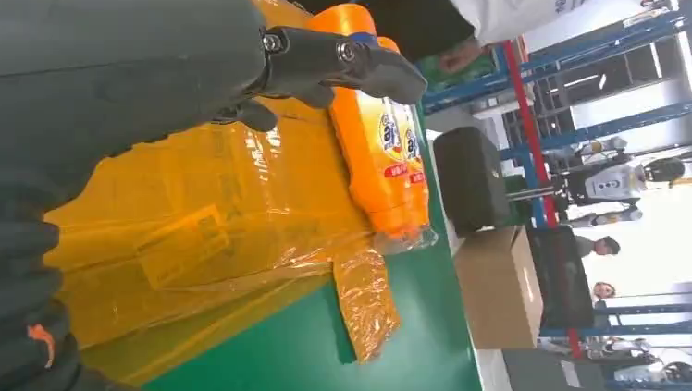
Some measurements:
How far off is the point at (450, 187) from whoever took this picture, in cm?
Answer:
88.2 cm
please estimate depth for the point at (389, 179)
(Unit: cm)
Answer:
47.7 cm
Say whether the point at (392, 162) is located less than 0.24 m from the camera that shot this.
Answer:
no
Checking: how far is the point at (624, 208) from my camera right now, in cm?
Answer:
274.7 cm
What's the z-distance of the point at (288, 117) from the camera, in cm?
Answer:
43.2 cm
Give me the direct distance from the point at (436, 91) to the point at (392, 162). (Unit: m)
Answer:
2.298 m
